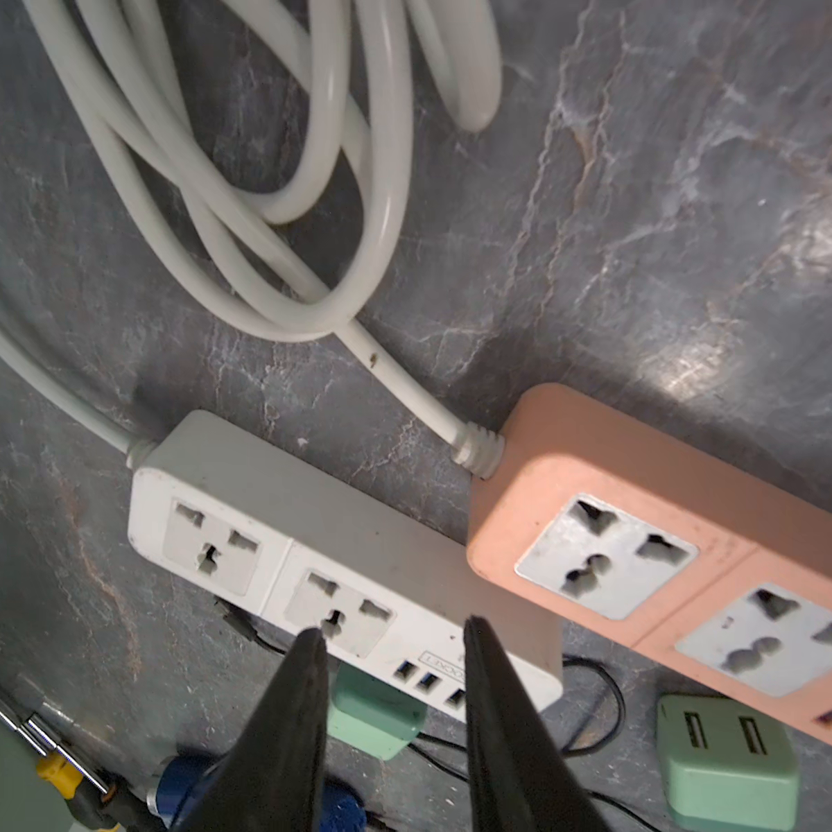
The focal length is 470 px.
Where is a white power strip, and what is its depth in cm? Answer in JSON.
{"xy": [243, 518], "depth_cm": 15.6}
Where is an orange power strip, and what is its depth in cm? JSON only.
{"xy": [621, 527], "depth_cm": 11.8}
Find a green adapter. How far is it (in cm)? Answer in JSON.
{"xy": [728, 758], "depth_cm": 16.8}
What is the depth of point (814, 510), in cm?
13.2
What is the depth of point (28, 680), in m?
0.371
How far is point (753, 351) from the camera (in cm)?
11.8
